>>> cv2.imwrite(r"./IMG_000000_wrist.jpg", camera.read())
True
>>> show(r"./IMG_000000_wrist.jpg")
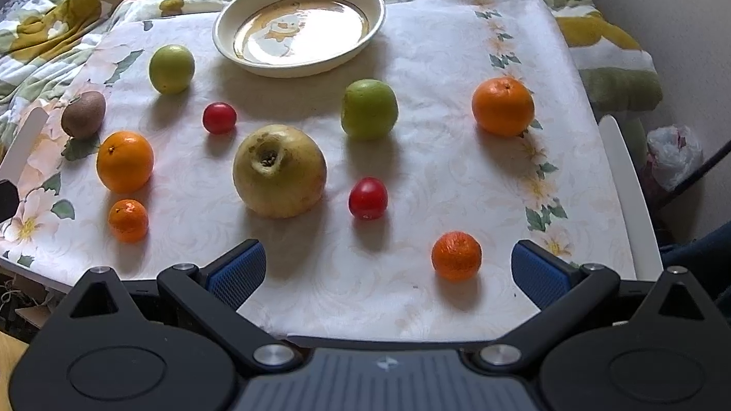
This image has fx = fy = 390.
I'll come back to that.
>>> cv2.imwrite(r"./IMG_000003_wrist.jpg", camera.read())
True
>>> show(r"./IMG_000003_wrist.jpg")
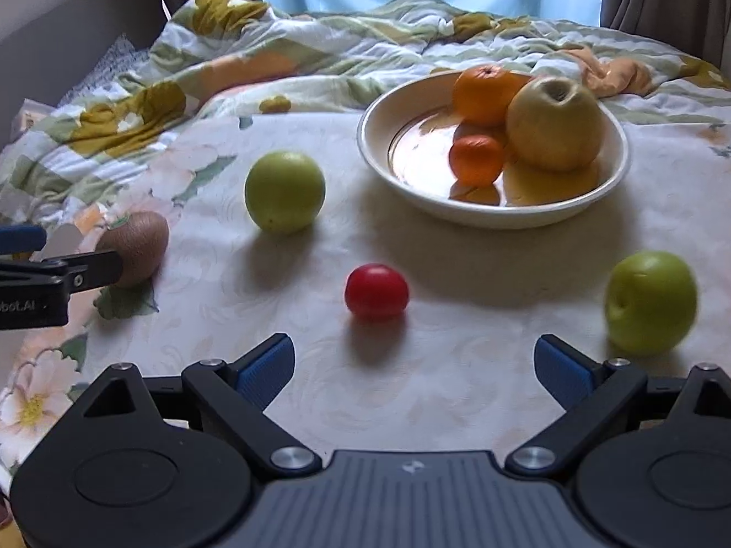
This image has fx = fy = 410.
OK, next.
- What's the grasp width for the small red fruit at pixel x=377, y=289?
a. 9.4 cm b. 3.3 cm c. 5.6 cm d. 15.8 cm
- b
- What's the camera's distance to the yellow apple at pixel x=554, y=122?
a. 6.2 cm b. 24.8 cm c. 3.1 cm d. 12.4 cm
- b
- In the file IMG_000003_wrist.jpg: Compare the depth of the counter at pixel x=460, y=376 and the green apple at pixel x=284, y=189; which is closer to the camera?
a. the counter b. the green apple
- a
